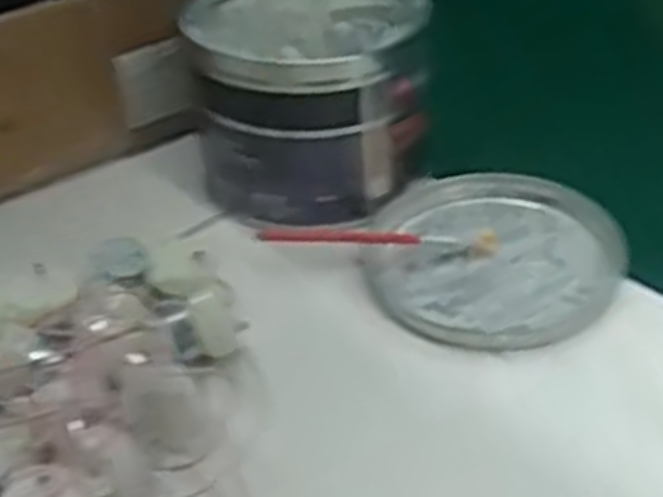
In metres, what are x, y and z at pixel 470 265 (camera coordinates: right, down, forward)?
(0.072, 0.009, 0.548)

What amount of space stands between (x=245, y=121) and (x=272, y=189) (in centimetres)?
4.2

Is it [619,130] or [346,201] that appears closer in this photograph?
[346,201]

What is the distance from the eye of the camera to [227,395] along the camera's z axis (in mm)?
480

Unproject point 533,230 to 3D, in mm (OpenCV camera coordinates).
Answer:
(108, -10, 565)

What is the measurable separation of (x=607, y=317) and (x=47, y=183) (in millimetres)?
317

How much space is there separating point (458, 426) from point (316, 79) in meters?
0.181

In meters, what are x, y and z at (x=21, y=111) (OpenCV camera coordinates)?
(-0.161, -0.073, 0.587)

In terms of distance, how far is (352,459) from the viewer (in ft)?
1.504

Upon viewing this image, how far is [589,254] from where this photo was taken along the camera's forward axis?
0.547m

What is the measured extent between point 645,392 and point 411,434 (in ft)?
0.351

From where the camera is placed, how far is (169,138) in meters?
0.653

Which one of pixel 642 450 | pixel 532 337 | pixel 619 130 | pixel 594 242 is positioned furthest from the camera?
pixel 619 130

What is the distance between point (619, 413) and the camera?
46.0 centimetres

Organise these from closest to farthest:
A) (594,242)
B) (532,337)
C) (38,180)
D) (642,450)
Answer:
(642,450) → (532,337) → (594,242) → (38,180)

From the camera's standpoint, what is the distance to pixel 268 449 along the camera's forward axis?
46.4 centimetres

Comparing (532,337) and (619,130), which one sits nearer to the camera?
(532,337)

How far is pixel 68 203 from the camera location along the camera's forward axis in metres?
0.612

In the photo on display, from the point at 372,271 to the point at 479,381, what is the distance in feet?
0.296

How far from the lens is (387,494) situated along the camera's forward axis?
44.3 centimetres

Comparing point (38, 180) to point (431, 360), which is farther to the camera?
point (38, 180)

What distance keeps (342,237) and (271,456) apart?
0.451ft

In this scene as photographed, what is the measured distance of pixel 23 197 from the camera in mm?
612
